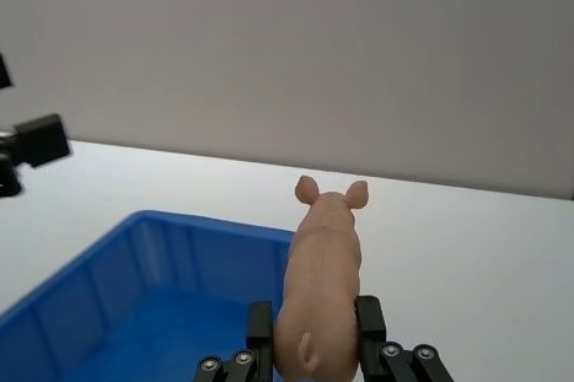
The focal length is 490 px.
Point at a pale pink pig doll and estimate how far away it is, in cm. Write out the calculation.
Position in the image: (321, 279)
Edge pixels: (284, 292), (355, 297)
Apparent span = √((355 - 284)² + (297 - 292)²) = 71 px
True span ≈ 2.3 cm
Depth = focal length · true span / apparent span = 490 · 2.3 / 71 = 15.9 cm
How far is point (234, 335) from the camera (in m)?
0.357
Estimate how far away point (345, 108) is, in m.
0.555
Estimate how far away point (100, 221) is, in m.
0.514
